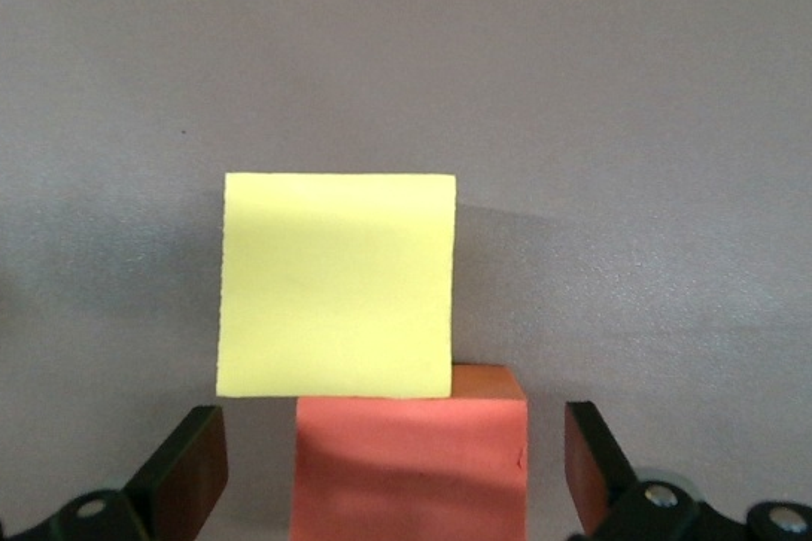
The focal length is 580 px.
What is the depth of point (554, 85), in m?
0.222
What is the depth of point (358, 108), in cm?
22.2
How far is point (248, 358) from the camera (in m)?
0.152
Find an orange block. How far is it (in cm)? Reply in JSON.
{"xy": [398, 477], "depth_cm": 14.8}
